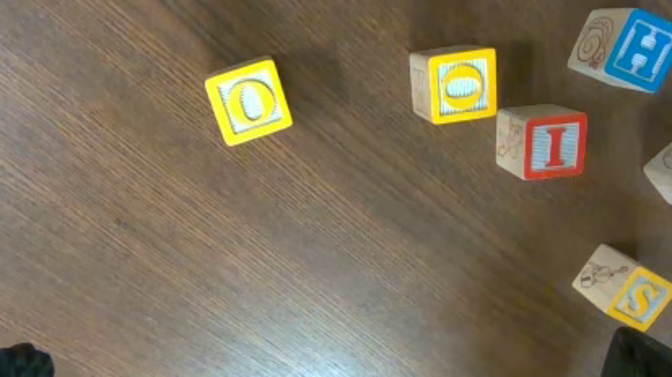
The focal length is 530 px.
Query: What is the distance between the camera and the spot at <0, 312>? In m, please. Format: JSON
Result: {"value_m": 0.267}
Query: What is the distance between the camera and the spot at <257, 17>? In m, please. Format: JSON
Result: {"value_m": 0.243}
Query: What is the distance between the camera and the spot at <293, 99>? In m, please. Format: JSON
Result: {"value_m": 0.257}
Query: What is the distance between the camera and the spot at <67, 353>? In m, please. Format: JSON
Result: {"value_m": 0.279}
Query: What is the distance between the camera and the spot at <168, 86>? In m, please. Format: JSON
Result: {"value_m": 0.246}
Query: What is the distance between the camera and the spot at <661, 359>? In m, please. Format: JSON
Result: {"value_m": 0.080}
